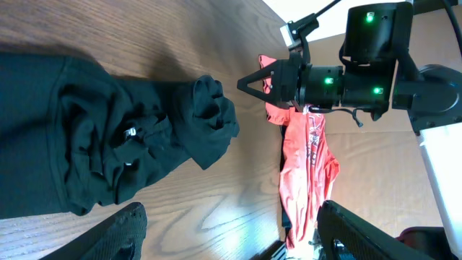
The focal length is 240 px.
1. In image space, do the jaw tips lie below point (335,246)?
No.
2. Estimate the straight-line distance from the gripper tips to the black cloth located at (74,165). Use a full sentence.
The distance separating the black cloth located at (74,165) from the fingertips is 8.8 inches.
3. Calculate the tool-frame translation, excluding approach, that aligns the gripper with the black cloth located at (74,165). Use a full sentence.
The sideways and vertical offset from the gripper's axis to the black cloth located at (74,165) is 6.5 inches left and 2.7 inches down.
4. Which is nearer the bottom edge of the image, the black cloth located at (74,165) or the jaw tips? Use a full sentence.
The jaw tips are closer to the bottom edge than the black cloth located at (74,165).
